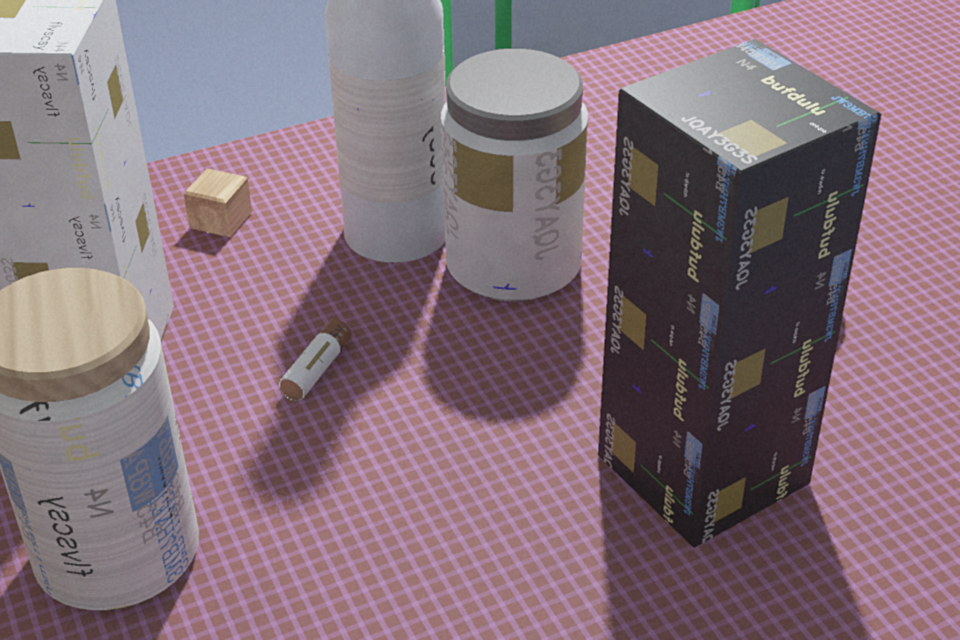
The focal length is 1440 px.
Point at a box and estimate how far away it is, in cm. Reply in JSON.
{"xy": [728, 280], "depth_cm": 53.8}
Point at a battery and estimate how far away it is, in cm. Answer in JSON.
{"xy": [315, 360], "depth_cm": 71.4}
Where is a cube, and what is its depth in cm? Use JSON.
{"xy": [218, 202], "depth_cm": 80.1}
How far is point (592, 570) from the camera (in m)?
0.63
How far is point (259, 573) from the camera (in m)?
0.63
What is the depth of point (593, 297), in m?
0.77
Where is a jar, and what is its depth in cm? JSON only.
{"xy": [91, 440], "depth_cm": 54.5}
